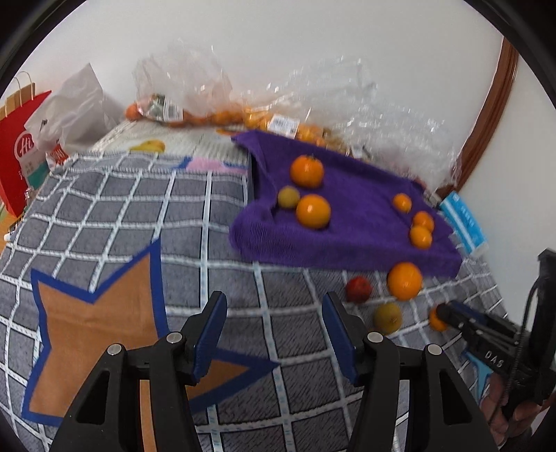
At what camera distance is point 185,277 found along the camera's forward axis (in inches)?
5.56

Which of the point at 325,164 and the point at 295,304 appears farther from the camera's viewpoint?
the point at 325,164

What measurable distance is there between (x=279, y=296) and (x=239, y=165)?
0.612 feet

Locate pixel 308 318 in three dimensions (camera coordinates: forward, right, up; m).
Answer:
(0.150, 0.026, -0.057)

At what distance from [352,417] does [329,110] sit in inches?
18.84

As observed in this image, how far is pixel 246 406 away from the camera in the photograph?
0.096 meters

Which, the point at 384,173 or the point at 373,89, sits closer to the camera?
the point at 384,173

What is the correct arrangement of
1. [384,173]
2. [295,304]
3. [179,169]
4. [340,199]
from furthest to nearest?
[384,173]
[340,199]
[179,169]
[295,304]

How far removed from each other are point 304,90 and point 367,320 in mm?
412

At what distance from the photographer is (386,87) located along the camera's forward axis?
1.226 ft

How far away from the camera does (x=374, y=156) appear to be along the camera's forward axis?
0.394m

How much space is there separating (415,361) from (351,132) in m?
0.432

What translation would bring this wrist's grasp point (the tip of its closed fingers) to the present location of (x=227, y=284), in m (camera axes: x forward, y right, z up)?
(0.020, -0.033, 0.004)

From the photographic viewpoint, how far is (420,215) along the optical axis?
28.7 cm

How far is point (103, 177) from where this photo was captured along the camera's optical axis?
0.581 feet

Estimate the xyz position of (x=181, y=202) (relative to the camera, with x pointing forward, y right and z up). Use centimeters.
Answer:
(19.0, -9.0, 3.7)

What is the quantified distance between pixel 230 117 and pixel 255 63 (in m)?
0.144

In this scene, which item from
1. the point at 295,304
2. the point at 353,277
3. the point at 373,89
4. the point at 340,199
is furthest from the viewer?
the point at 373,89

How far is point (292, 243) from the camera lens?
0.529 feet

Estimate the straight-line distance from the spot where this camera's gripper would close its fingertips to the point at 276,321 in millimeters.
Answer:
24

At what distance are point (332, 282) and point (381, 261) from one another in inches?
2.22

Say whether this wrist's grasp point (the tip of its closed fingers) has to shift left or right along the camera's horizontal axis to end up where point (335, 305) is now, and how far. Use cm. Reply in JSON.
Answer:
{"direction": "right", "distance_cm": 3.0}

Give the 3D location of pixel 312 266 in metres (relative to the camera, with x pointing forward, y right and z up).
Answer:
(0.178, 0.032, -0.021)

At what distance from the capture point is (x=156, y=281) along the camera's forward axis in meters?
0.131

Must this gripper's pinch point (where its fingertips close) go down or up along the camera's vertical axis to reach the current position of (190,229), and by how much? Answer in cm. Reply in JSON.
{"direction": "up", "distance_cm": 4.5}

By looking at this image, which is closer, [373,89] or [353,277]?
[353,277]

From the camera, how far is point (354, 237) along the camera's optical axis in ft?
0.754
